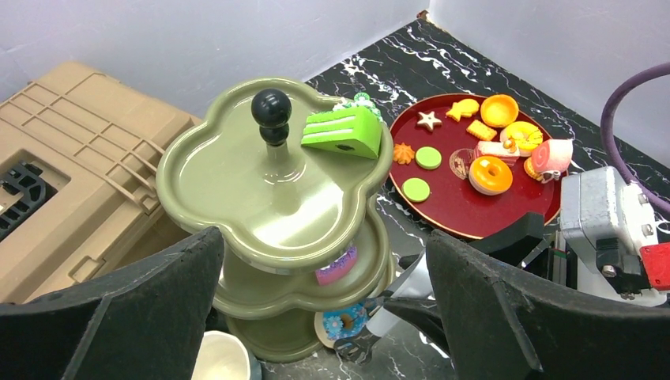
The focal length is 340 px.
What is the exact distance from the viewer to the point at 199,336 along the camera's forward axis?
122 mm

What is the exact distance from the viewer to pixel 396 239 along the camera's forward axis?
0.529 meters

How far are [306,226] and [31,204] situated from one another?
0.875 feet

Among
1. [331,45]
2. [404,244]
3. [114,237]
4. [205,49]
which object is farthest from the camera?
[331,45]

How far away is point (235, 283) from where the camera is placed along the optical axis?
1.179 feet

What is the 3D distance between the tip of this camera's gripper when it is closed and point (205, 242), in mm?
49

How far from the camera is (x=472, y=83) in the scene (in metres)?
0.705

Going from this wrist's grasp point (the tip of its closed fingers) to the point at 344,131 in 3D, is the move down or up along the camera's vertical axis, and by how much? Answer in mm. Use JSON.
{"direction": "up", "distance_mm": 67}

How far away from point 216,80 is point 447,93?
1.410 feet

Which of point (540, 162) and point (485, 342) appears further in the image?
point (540, 162)

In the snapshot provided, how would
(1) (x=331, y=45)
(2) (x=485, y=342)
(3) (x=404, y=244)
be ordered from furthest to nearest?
(1) (x=331, y=45) → (3) (x=404, y=244) → (2) (x=485, y=342)

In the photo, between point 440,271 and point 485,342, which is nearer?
point 485,342

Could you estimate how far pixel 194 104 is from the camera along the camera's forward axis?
0.608 m

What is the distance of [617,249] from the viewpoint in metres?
0.149

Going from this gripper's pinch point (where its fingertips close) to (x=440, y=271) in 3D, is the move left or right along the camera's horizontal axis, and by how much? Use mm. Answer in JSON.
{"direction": "right", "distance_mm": 45}

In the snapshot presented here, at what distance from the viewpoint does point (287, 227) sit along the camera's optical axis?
0.891 ft

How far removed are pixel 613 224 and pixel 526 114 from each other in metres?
0.553

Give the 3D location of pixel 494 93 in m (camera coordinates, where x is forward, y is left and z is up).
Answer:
(0.689, -0.336, 0.204)

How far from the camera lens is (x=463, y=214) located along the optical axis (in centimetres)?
54.5

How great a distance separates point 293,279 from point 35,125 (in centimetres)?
32.7

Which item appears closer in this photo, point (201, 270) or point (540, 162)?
point (201, 270)

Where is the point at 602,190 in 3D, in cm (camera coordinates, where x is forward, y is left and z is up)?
(16.3, -13.2, 0.1)

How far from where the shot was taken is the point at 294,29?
2.090 feet

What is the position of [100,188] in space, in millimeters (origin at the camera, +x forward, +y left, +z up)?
(328, 221, 5)

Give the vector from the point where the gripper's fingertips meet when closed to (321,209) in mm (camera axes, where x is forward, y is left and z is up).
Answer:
(131, 4, 5)

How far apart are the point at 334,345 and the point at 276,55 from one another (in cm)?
51.7

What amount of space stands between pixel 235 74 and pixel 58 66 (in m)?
0.267
